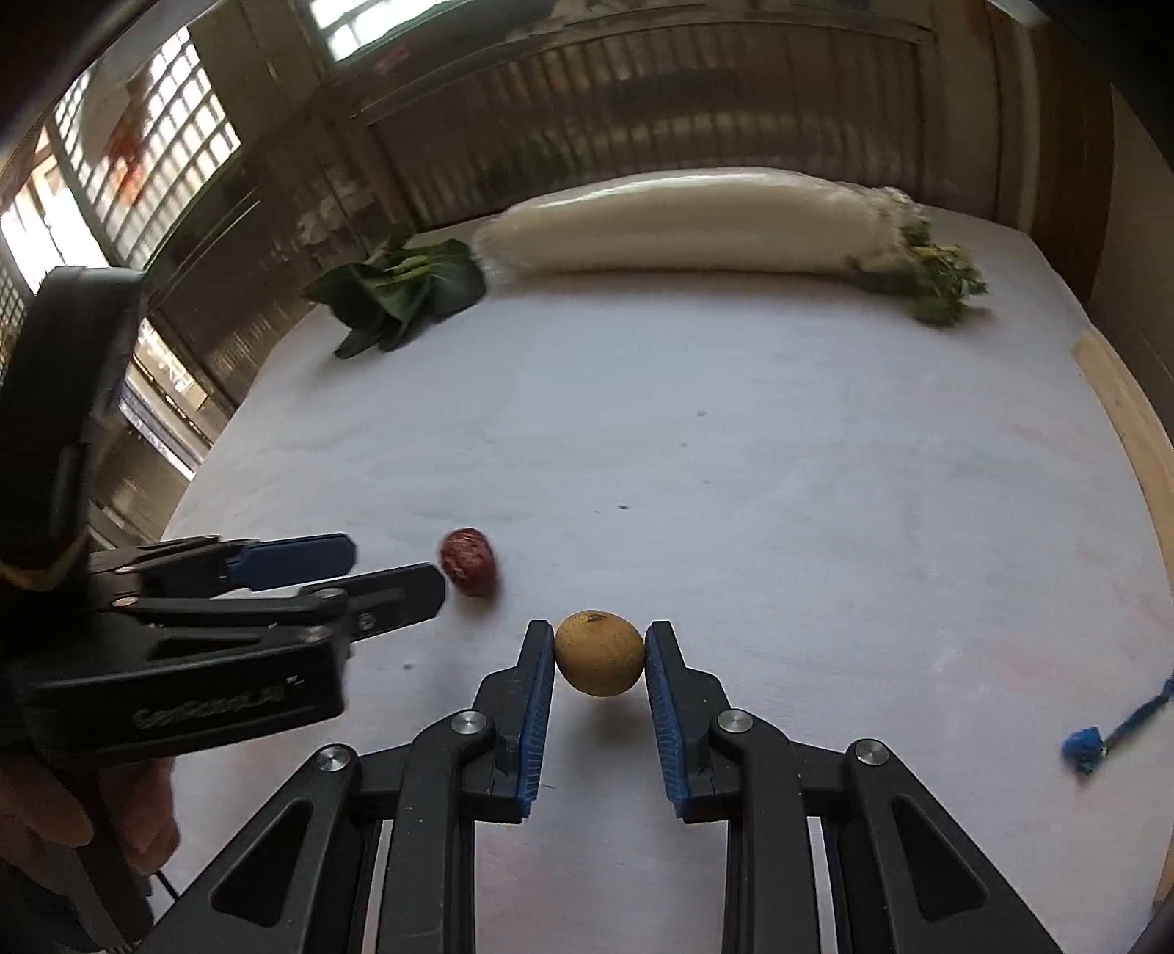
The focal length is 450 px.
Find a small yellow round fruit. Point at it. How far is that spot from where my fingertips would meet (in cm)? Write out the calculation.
Where the fingertips would meet: pixel (595, 644), depth ≈ 12.9 cm
Small yellow round fruit: pixel (599, 652), depth ≈ 11.1 cm
Forward = object depth - fingertip depth = 11.1 - 12.9 = -1.8 cm
Right of the fingertips ≈ 0.1 cm
Down from the fingertips ≈ -0.3 cm
Distance = sqrt(forward^2 + right^2 + down^2) = sqrt((-1.8)^2 + 0.1^2 + (-0.3)^2) = 1.8 cm
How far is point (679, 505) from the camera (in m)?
0.168
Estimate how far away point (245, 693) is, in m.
0.065
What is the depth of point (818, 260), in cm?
21.1
